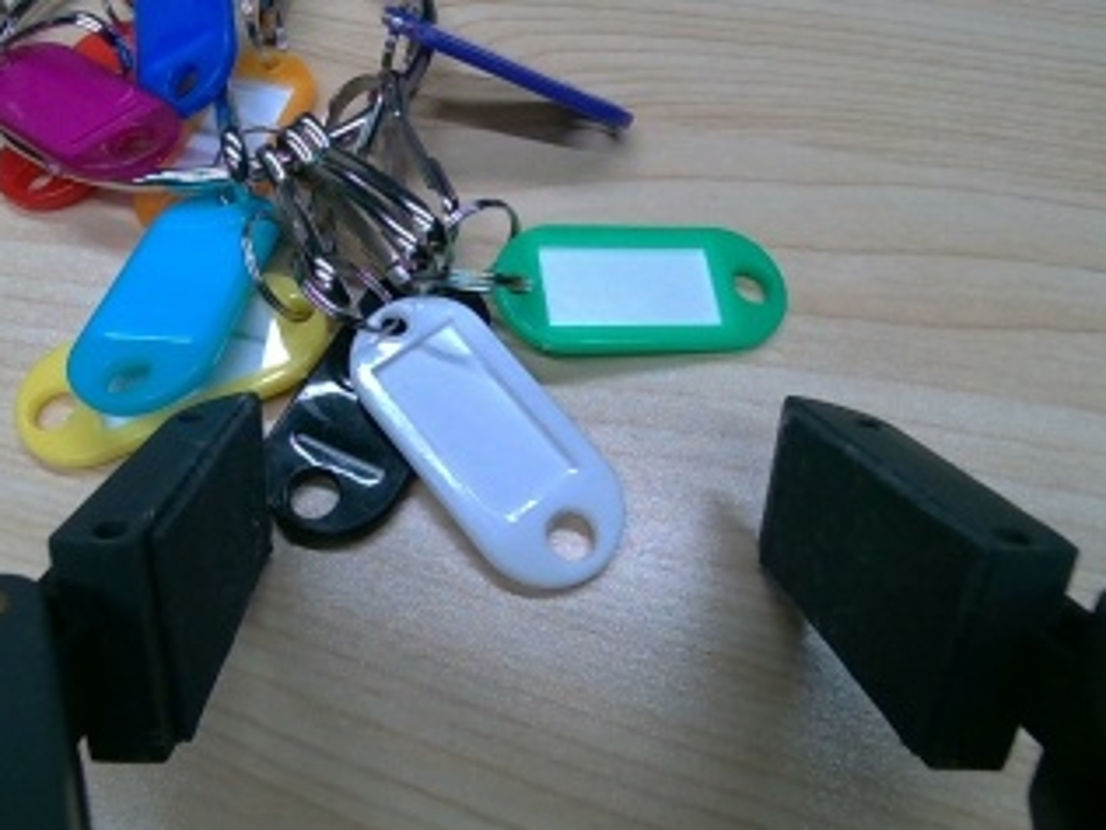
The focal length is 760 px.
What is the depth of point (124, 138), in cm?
12.7
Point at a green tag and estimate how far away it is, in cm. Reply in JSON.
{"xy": [635, 285], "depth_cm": 12.0}
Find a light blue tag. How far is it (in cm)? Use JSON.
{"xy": [166, 306], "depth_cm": 10.9}
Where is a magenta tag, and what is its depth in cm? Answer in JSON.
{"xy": [64, 106], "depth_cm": 12.9}
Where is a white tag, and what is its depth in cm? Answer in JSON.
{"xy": [495, 436], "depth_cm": 10.7}
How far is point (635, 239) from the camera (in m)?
0.124
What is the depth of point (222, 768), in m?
0.093
